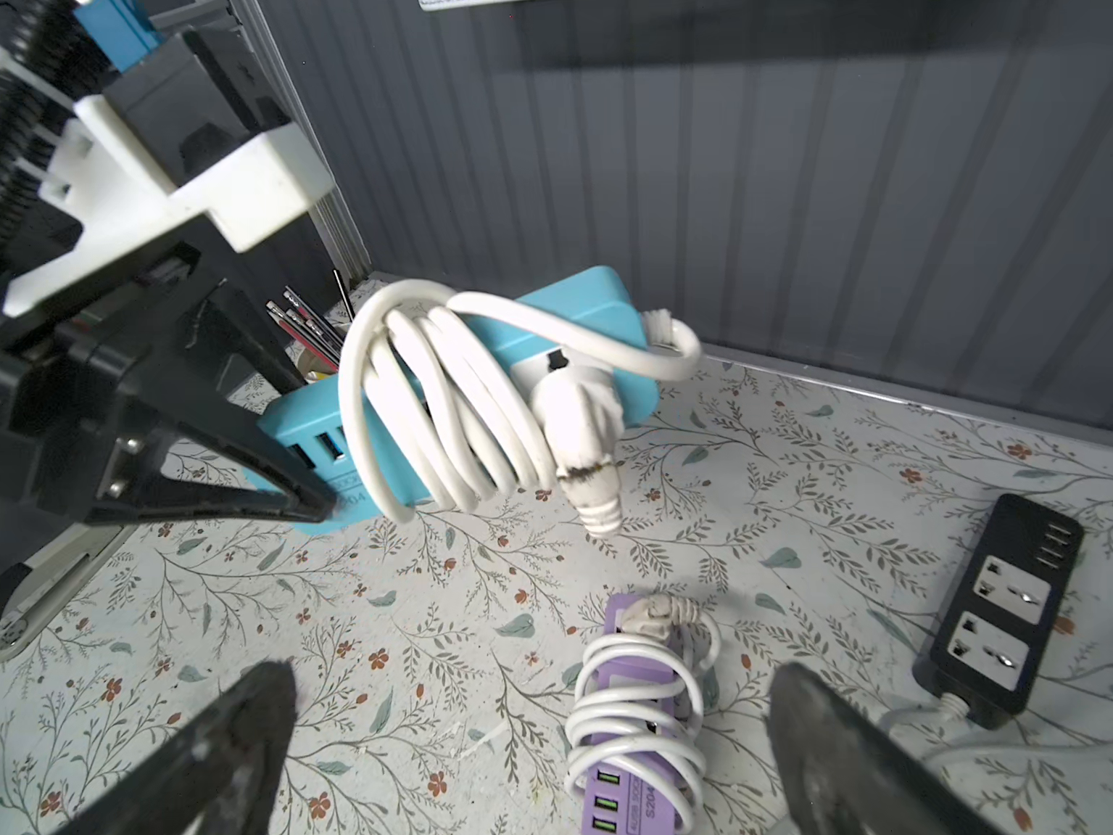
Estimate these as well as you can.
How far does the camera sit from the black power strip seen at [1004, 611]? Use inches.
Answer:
about 12.7 inches
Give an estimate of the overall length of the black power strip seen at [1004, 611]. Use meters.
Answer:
about 0.159 meters
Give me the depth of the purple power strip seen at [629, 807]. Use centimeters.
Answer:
about 26.5 centimeters
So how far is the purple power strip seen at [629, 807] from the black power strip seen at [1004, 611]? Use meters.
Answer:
about 0.278 meters
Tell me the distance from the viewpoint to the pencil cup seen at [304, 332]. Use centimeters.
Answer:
about 52.9 centimeters
